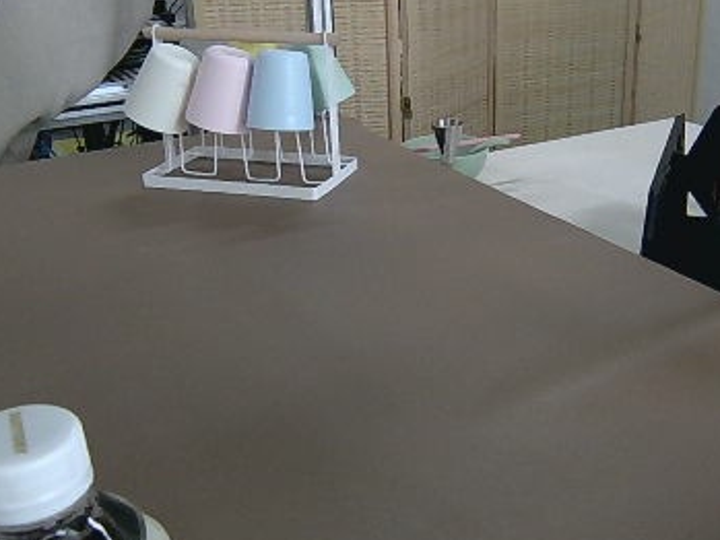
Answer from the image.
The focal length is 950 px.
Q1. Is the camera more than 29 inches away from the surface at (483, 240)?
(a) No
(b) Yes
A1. b

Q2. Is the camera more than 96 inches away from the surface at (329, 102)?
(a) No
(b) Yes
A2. a

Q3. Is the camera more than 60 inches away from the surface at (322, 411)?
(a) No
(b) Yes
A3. a

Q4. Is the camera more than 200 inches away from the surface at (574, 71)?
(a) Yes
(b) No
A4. b

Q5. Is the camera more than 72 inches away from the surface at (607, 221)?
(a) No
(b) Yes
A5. a

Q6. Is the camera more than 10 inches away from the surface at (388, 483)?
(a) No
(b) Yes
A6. b

